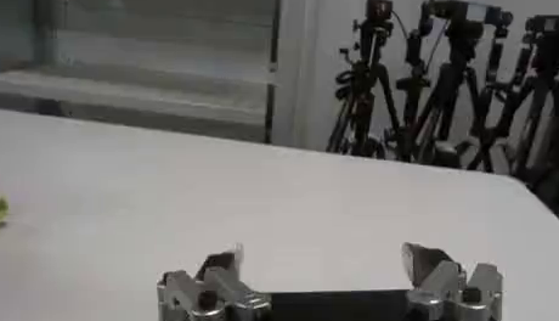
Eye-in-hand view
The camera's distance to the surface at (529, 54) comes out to 1.24 m.
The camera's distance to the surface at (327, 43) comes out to 1.54 m.
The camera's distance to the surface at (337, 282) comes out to 0.35 m.
